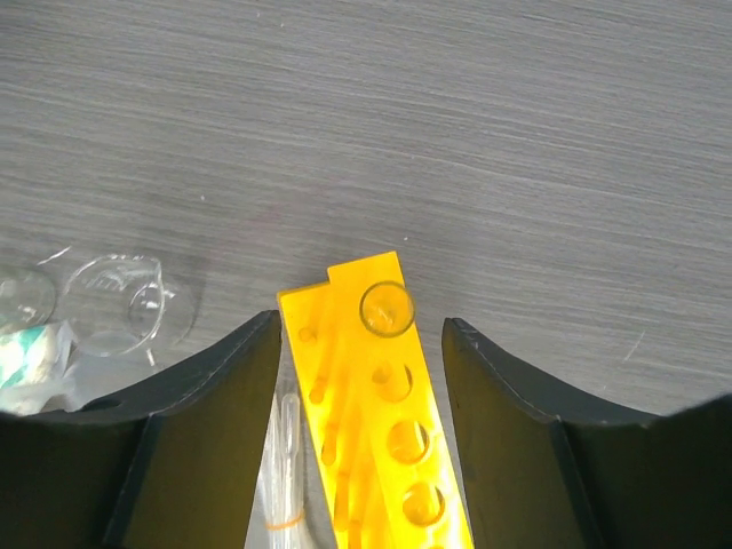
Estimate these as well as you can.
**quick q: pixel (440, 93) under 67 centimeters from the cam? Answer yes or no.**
yes

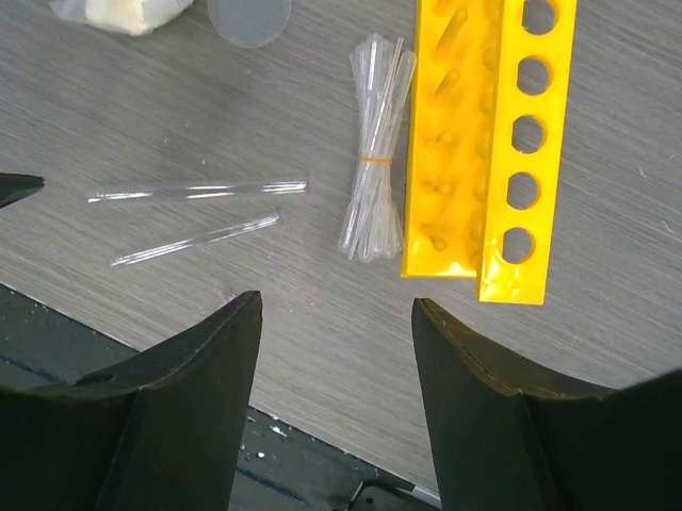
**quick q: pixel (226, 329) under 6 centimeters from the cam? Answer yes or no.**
no

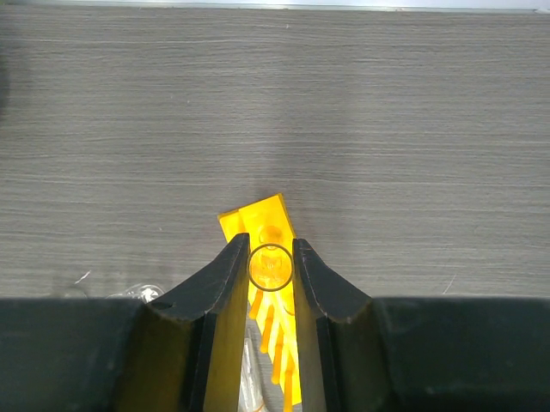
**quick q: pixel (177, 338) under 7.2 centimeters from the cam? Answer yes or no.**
yes

